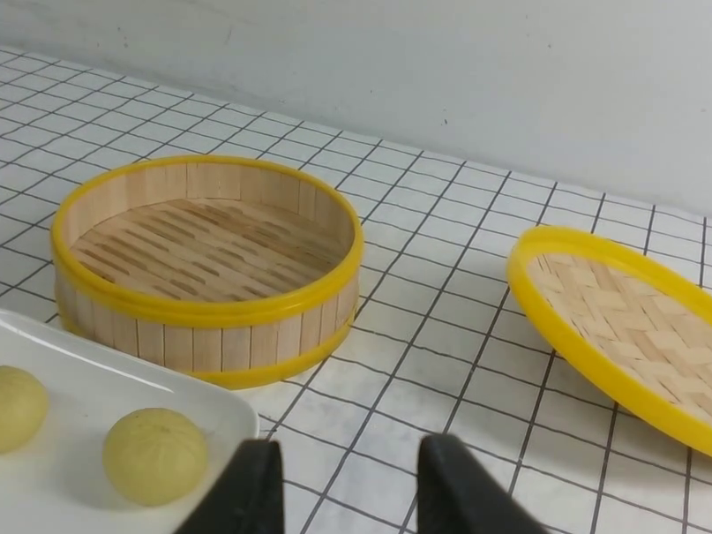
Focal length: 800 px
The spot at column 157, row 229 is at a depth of twenty-five inches.
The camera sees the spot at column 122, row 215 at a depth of twenty-five inches.
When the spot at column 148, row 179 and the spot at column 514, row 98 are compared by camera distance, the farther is the spot at column 514, row 98.
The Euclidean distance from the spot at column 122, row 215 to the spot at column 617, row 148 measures nineteen inches.
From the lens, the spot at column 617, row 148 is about thirty-two inches away.
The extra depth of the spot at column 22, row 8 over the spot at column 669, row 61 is eleven inches.
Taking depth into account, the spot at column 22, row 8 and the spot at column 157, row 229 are twenty-three inches apart.
